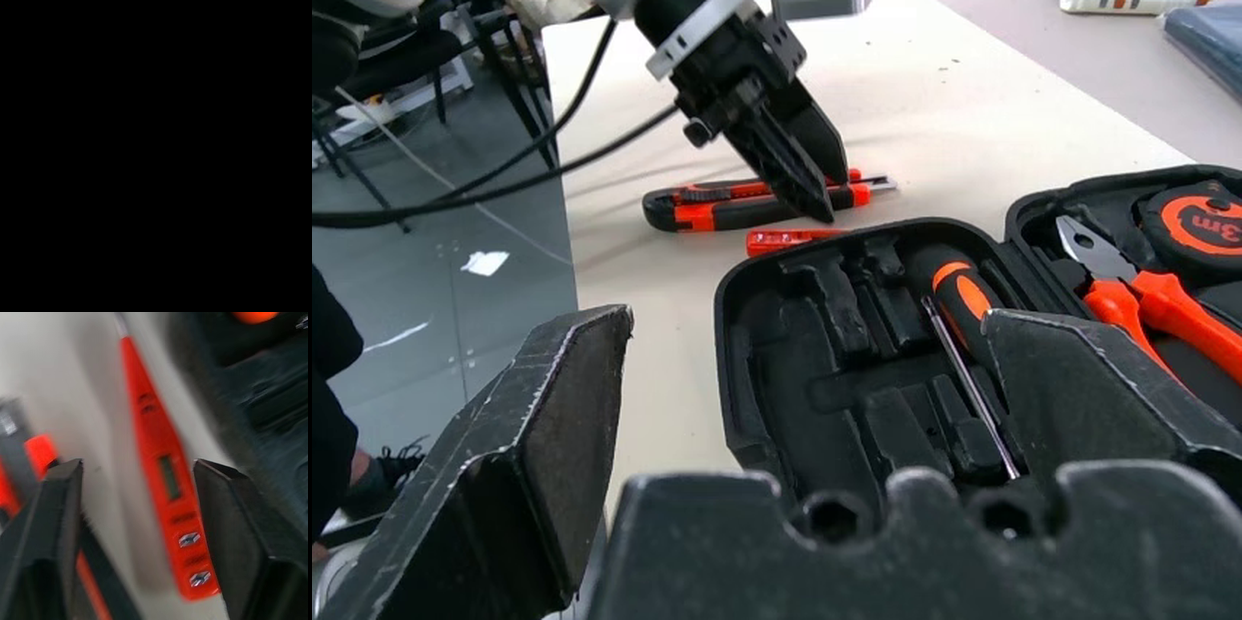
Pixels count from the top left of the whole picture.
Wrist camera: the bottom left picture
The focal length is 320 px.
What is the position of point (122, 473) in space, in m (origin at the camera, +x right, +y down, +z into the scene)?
(-0.013, 0.003, 0.123)

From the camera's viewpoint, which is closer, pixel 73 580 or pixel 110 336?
pixel 73 580

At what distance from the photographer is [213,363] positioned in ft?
0.403

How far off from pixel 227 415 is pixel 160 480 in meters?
0.036

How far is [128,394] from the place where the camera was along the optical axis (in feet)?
0.407

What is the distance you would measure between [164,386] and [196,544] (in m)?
0.062

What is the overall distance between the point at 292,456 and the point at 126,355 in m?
0.076

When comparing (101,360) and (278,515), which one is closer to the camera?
(278,515)

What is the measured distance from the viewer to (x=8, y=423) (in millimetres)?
114

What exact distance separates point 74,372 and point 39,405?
0.019 meters

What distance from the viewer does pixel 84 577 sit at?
0.112 m

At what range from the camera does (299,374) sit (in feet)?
0.450

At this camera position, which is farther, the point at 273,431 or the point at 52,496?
the point at 273,431

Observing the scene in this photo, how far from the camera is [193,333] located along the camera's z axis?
0.386 ft

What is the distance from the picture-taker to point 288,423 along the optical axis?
132 millimetres

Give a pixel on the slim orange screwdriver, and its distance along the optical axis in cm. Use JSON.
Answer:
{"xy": [161, 477], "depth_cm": 12.4}

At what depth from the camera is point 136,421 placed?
0.406ft

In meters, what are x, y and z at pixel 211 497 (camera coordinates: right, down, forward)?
(0.017, 0.010, 0.100)
